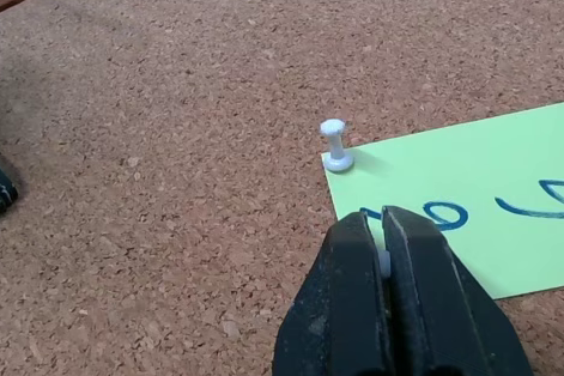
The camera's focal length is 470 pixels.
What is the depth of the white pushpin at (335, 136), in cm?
12.4
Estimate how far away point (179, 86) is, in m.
0.164
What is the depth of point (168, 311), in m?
0.107
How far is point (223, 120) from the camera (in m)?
0.149
